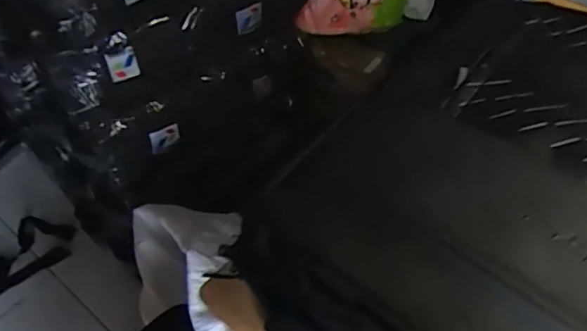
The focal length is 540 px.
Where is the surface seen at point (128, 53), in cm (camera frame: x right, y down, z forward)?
(-30.5, -20.6, 99.7)

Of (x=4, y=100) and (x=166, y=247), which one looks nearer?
(x=166, y=247)

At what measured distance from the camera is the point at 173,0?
0.980 metres

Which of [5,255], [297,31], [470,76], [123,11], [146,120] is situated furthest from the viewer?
[5,255]

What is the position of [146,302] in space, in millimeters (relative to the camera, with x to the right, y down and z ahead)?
(-258, 240, 944)

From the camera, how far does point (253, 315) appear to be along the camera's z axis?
415 millimetres

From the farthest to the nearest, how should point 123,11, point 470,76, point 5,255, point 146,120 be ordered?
point 5,255 → point 146,120 → point 123,11 → point 470,76

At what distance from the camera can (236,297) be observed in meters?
0.427

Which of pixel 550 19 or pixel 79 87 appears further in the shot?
pixel 79 87

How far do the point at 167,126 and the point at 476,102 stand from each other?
2.624 feet

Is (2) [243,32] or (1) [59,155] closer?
(2) [243,32]

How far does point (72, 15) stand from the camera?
0.873 metres

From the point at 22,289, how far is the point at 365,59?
992 millimetres

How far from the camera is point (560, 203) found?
1.064 feet

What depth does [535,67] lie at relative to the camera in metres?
0.408

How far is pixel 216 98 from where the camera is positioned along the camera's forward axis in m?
1.157

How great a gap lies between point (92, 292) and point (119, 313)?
82 mm

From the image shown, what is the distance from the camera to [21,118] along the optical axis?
1249mm

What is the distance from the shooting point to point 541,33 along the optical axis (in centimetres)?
45.6

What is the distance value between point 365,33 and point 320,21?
0.401 feet

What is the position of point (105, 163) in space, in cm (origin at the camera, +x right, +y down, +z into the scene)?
(-35.6, -0.3, 101.8)

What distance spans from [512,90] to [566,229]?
0.113 meters

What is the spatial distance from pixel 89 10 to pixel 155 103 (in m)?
0.243
